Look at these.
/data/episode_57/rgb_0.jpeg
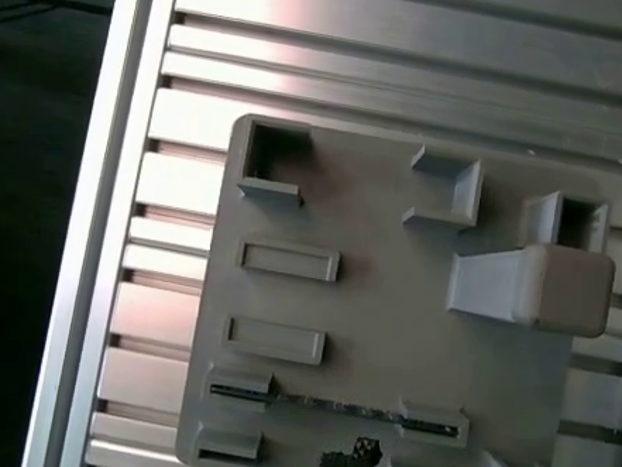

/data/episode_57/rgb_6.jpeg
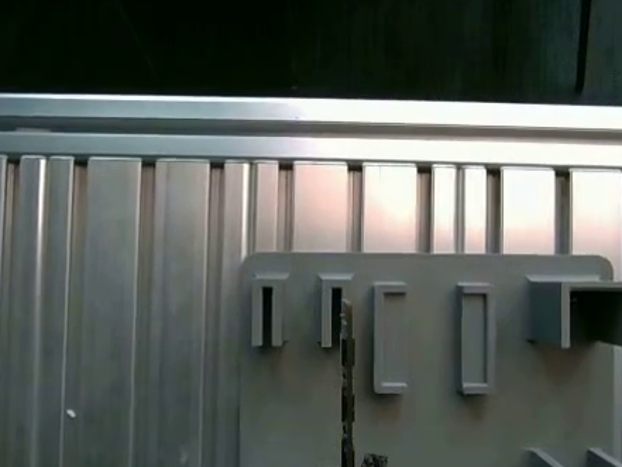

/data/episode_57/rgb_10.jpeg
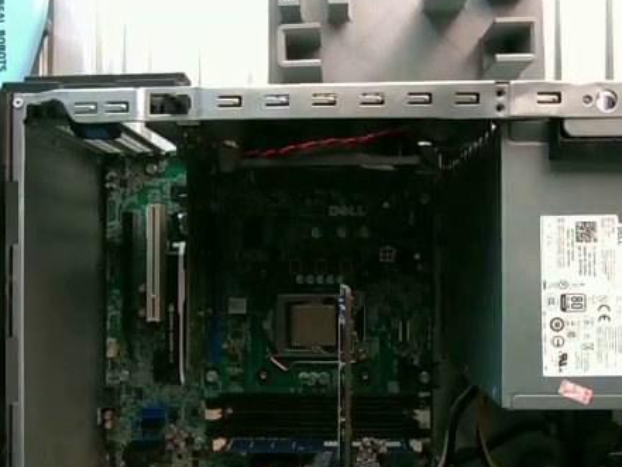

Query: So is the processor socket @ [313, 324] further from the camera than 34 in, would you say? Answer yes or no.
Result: No.
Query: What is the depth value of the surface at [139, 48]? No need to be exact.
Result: Around 17 in.
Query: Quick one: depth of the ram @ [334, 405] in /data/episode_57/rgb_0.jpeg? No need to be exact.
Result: Around 12 in.
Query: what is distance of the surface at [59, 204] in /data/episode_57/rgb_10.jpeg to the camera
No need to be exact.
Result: Around 14 in.
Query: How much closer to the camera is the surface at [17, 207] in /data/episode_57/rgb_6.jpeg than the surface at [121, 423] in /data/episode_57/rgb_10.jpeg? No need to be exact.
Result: 3 in.
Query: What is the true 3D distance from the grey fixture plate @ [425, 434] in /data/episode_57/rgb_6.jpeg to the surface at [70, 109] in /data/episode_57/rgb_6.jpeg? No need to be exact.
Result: Around 11 in.
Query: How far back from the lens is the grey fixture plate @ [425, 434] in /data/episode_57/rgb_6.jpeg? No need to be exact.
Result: Around 12 in.
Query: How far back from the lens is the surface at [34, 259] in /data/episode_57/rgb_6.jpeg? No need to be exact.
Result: Around 13 in.
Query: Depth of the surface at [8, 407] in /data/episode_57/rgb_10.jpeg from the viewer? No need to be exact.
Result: Around 10 in.
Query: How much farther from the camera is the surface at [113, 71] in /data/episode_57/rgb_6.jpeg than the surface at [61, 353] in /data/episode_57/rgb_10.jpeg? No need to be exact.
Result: 32 in.
